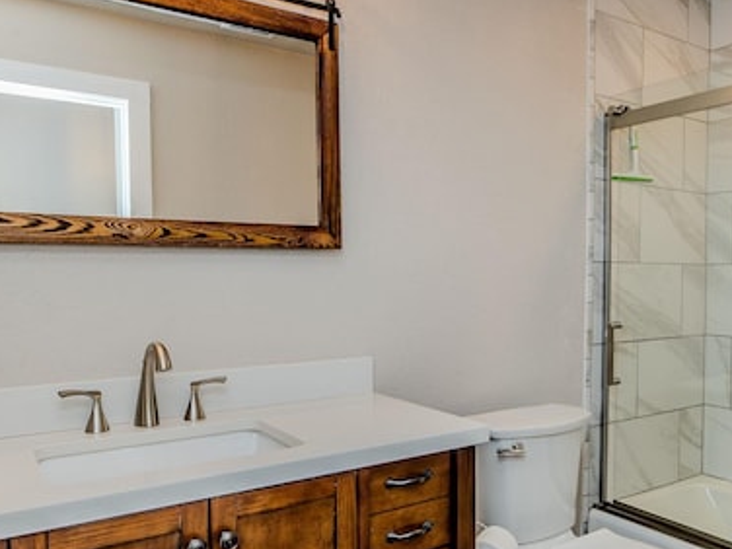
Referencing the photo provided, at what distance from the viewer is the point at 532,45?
89.6 inches

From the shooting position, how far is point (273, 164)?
1.77 meters

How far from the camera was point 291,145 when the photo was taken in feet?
5.89

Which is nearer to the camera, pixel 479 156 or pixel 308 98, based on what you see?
pixel 308 98

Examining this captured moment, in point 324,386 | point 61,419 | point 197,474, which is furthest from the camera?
point 324,386

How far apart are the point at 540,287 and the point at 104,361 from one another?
1.46m

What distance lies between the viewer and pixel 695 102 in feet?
7.62

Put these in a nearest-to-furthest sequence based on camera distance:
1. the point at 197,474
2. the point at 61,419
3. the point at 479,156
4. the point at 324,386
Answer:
1. the point at 197,474
2. the point at 61,419
3. the point at 324,386
4. the point at 479,156

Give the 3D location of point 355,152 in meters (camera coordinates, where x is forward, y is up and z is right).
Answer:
(1.91, 0.35, -0.03)

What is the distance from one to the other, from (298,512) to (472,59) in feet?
5.09

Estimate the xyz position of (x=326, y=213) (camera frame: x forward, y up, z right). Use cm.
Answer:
(182, 17, -11)

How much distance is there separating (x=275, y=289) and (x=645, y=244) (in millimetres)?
1501

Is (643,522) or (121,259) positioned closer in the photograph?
(121,259)

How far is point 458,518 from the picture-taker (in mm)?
1460

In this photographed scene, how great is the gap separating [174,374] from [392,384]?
66cm

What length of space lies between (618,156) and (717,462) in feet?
4.10

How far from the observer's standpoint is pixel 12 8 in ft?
4.87

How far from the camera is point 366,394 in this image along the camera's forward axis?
6.15 feet

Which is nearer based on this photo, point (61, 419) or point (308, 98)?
point (61, 419)

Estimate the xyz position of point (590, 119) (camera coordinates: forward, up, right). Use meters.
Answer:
(2.42, 0.57, 0.84)

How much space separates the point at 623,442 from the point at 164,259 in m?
1.83

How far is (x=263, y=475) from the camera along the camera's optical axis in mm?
1193

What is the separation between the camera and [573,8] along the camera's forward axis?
93.6 inches
